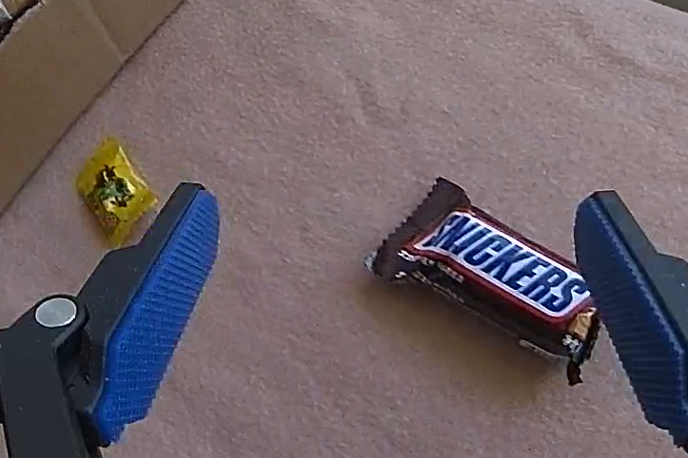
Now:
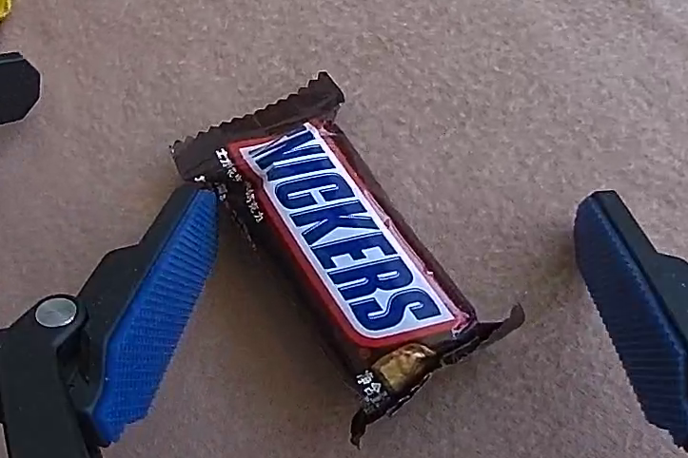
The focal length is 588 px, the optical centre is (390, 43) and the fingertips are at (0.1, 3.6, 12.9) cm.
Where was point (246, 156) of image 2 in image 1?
[426, 246]
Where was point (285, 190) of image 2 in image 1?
[470, 256]
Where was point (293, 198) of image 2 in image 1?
[477, 258]
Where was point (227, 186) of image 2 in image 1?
[422, 270]
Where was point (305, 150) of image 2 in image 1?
[469, 228]
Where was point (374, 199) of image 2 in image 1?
[523, 240]
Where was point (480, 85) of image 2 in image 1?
[548, 150]
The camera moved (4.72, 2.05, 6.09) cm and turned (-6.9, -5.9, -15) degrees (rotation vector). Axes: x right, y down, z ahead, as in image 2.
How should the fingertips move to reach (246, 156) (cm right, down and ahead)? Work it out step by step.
Match in image 1: (426, 246)
Lens distortion: small
Without the rotation = (426, 246) rotated by (6.9, 5.9, 15) degrees = (441, 181)
Disparity in x = 441 - 246 = 195 px
Pixels from centre = 441 - 390 = 51 px
Depth = (focal length * move right - pixels from centre * move ahead) / disparity = (588 * 4.72 - 51 * 6.09) / 195 = (2775.36 - 310.59) / 195 = 2464.77 / 195 = 12.6 cm
Right of the camera = (x - centre x) * depth / focal length = (246 - 390) * 12.6 / 588 = -3.1 cm
Down from the camera = (y - centre y) * depth / focal length = (156 - 43) * 12.6 / 588 = 2.4 cm
From the fingertips = (right, down, depth) - fingertips = (-3.1, 2.4, 12.6) - (0.1, 3.6, 12.9) = (-3.2, -1.2, -0.3) cm
Would closing now pinch that exact spot? maybe
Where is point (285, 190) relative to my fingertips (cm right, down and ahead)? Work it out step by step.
Match in image 1: (470, 256)
Lens distortion: small
Without the rotation = (470, 256) rotated by (6.9, 5.9, 15) degrees = (480, 203)
Disparity in x = 480 - 285 = 195 px
Pixels from centre = 480 - 390 = 90 px
Depth = (focal length * move right - pixels from centre * move ahead) / disparity = (588 * 4.72 - 90 * 6.09) / 195 = (2775.36 - 548.1) / 195 = 2227.26 / 195 = 11.4 cm
Right of the camera ≈ -2.1 cm
Down from the camera ≈ 3.0 cm
From the fingertips = (right, down, depth) - fingertips = (-2.1, 3.0, 11.4) - (0.1, 3.6, 12.9) = (-2.2, -0.6, -1.5) cm
Would closing now pinch that exact spot? maybe
